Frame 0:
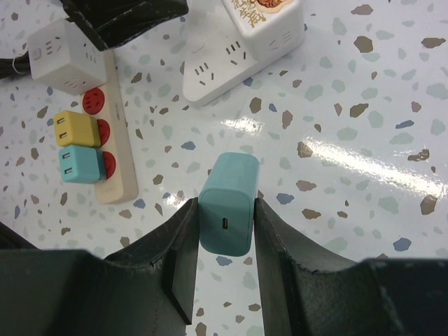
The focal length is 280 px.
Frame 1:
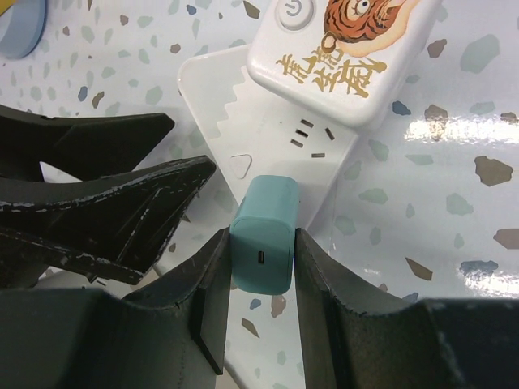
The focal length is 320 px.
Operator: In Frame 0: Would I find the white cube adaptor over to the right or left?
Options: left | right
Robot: left
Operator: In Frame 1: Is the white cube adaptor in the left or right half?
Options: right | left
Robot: right
